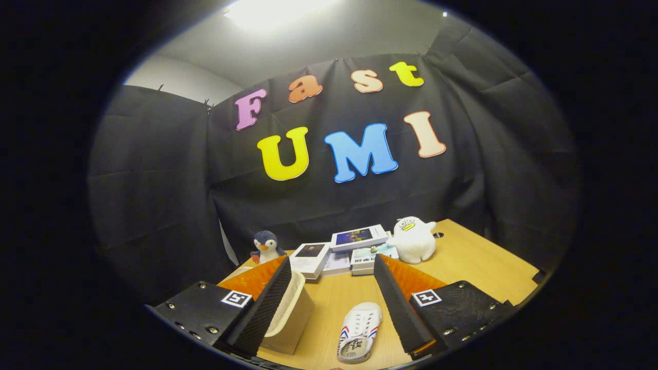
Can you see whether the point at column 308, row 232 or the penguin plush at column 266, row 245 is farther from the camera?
The point at column 308, row 232 lies farther out.

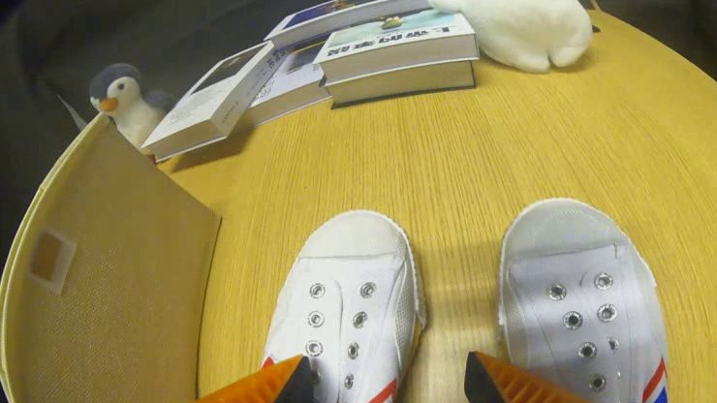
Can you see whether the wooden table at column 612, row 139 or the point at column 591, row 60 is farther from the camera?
The point at column 591, row 60 lies farther out.

